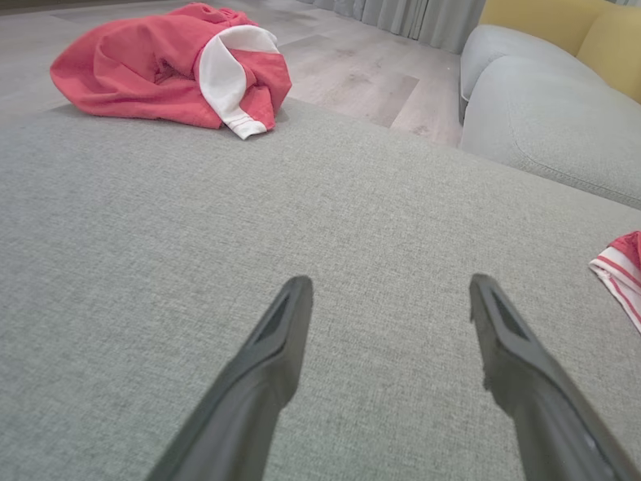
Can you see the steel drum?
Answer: no
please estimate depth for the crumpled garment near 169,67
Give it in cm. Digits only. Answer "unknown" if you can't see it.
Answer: 34.2
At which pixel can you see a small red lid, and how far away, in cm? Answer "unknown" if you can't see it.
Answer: unknown
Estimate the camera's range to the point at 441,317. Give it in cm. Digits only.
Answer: 19.5
